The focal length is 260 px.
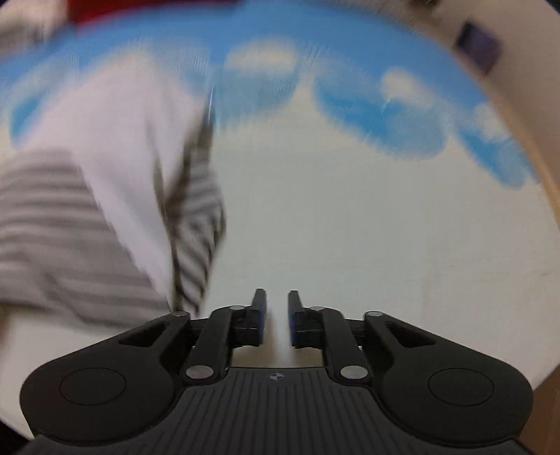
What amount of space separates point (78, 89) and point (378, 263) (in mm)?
404

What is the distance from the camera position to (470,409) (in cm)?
3.6

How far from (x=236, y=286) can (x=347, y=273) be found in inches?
4.19

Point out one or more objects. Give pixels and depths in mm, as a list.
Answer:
- garment (116, 182): 171 mm

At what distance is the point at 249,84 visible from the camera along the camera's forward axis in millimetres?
363

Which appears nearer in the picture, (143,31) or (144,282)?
(144,282)

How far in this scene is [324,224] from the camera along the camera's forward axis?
0.882 feet

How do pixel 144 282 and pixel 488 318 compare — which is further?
pixel 488 318

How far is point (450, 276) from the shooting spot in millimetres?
265

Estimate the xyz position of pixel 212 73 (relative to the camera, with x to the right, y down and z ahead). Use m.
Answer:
(-0.111, -0.273, 0.368)

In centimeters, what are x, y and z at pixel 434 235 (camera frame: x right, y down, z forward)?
(19.6, -0.2, 28.8)

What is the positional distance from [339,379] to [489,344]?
324mm

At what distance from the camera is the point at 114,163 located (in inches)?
6.86

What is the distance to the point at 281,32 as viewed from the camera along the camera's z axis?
492 millimetres

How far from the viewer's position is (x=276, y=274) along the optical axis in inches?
9.30

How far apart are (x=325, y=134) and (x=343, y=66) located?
0.251m

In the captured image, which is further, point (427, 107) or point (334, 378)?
point (427, 107)

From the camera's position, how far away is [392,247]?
26.9 cm
